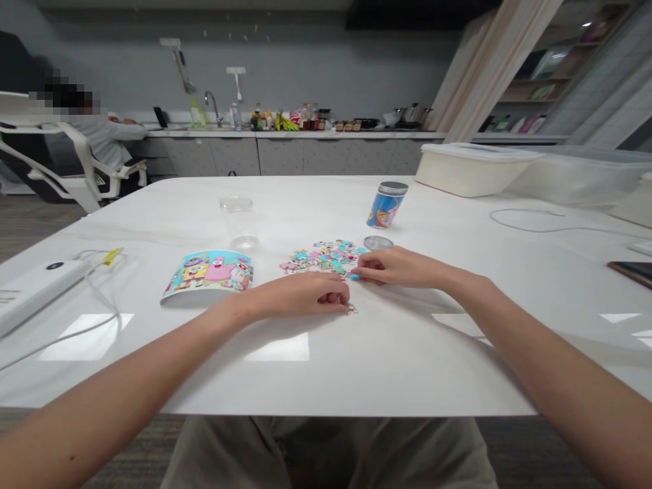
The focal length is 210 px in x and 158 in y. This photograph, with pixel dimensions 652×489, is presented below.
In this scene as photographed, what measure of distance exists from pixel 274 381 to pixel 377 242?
0.341 m

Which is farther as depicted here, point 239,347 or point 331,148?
point 331,148

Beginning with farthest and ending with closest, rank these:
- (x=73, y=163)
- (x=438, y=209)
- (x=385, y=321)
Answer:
(x=73, y=163) → (x=438, y=209) → (x=385, y=321)

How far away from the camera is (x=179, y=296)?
25.8 centimetres

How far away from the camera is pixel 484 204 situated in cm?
67.0

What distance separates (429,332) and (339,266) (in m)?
0.163

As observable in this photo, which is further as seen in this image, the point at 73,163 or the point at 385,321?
the point at 73,163

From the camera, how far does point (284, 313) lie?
8.72 inches

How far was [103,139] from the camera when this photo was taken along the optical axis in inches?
50.80

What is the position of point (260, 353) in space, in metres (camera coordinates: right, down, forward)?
(-0.071, 0.158, 0.220)

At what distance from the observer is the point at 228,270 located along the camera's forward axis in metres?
0.289

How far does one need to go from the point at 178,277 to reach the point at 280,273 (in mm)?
150

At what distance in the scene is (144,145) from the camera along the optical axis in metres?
1.654

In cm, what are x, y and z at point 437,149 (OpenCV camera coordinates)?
(34.2, -39.9, 73.6)

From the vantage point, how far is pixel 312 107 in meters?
1.790

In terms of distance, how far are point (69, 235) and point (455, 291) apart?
0.719 meters

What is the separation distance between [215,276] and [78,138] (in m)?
1.696

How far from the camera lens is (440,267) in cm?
28.1

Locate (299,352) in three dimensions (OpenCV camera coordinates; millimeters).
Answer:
(-30, 156, 227)

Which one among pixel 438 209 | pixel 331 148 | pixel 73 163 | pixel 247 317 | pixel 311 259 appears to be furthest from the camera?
pixel 331 148

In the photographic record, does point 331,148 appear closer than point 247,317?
No

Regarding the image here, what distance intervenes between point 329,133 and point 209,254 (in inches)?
78.90

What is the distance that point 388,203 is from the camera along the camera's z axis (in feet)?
1.509
